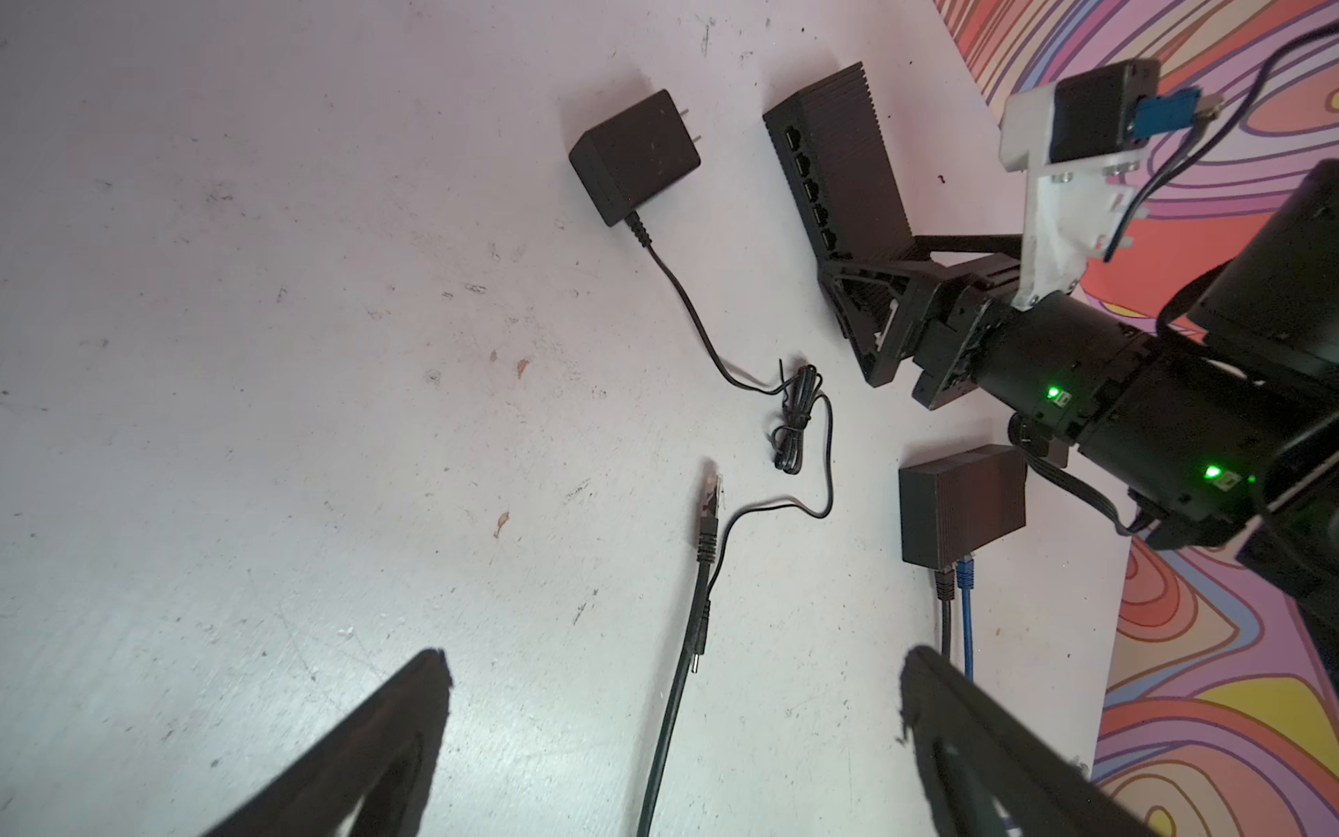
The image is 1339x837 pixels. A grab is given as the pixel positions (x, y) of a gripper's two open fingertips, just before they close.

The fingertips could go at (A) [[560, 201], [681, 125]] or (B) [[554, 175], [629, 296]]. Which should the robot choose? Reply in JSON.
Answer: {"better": "A", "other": "slips"}

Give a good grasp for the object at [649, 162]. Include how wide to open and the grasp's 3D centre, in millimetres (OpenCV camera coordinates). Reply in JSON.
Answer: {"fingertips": [[589, 105], [662, 225]], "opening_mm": 58, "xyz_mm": [-23, -109, 225]}

